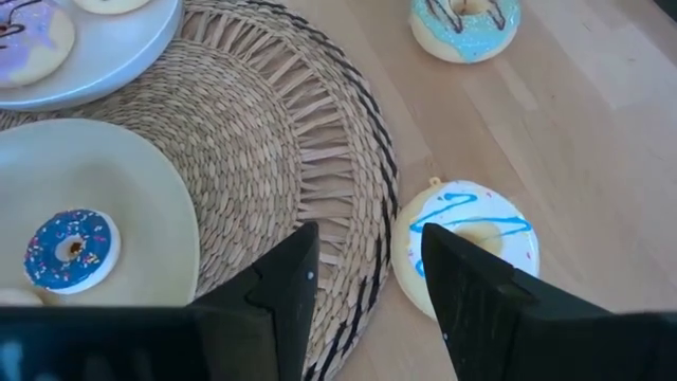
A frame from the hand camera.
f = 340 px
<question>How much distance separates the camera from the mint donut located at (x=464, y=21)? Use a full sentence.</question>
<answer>Measured from the camera, the mint donut located at (x=464, y=21) is 251 mm away.</answer>
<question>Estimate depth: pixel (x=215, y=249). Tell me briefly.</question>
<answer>The camera's distance to pixel (x=215, y=249) comes out to 218 mm.</answer>
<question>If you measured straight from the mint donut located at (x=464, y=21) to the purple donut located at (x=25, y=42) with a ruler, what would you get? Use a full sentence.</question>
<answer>The mint donut located at (x=464, y=21) and the purple donut located at (x=25, y=42) are 316 mm apart.</answer>
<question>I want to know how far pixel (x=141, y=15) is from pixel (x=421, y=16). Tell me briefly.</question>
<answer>The distance separating pixel (x=141, y=15) and pixel (x=421, y=16) is roughly 230 mm.</answer>
